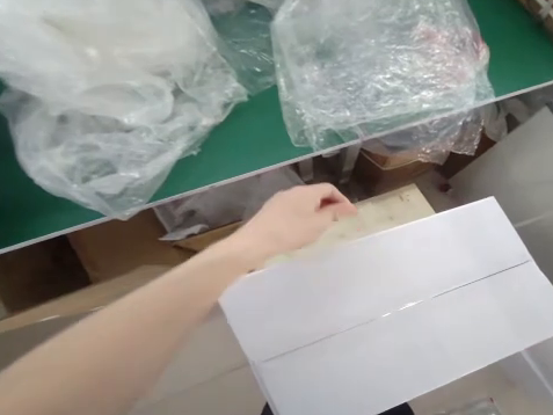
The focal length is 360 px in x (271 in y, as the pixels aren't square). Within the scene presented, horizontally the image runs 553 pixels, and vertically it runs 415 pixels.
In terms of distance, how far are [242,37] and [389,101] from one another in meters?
0.313

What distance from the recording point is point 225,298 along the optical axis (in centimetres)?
47.5

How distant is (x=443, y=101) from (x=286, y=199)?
370mm

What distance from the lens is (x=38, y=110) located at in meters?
0.598

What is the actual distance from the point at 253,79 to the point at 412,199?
1.860 feet

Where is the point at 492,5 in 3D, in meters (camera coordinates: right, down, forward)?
(0.446, -0.567, 0.695)

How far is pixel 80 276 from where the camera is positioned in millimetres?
962

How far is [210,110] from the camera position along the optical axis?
608 millimetres

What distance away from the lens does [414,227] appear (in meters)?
0.475

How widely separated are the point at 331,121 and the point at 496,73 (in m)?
0.435

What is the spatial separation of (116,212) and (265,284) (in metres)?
0.272

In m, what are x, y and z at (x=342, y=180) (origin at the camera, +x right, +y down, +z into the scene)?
(0.226, -0.121, 1.218)

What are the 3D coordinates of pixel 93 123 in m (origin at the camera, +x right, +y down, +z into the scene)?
(-0.259, -0.165, 0.652)

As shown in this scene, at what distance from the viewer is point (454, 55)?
1.751 ft

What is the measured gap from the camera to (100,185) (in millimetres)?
597

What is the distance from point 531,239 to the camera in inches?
33.02

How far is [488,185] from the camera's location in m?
0.938
